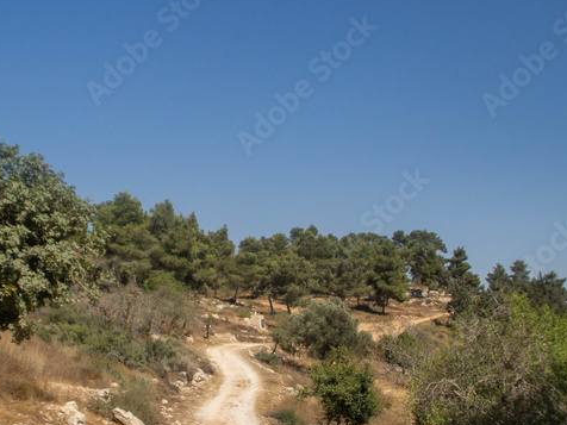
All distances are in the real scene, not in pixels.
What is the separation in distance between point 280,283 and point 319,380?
196ft

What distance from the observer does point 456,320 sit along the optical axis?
1332 cm

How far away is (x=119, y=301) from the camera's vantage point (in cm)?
3269

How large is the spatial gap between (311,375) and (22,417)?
1027cm

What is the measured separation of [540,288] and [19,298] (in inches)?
2407

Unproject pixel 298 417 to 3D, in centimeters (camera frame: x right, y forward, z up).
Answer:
(58, 2285, -841)

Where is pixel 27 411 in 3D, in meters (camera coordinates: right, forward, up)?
(-6.23, 12.98, -4.84)

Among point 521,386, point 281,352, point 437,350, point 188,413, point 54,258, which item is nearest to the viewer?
point 54,258

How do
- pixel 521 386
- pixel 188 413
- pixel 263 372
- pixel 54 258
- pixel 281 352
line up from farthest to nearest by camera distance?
pixel 281 352 → pixel 263 372 → pixel 188 413 → pixel 521 386 → pixel 54 258

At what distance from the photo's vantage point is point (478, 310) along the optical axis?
13.8 metres

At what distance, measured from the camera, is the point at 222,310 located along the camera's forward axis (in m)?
70.1

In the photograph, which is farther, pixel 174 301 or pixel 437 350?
pixel 174 301

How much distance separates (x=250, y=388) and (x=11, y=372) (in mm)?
17890

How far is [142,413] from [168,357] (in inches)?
447

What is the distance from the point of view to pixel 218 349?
47153mm

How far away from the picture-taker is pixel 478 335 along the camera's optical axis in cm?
1253

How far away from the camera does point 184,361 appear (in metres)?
30.3

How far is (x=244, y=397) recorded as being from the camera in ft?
91.7

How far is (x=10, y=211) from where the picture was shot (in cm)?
629

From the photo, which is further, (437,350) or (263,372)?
(263,372)

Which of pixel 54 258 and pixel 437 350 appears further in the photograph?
pixel 437 350

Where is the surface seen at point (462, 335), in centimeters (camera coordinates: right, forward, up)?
(384, 1269, -271)

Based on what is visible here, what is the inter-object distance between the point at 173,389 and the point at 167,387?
322mm
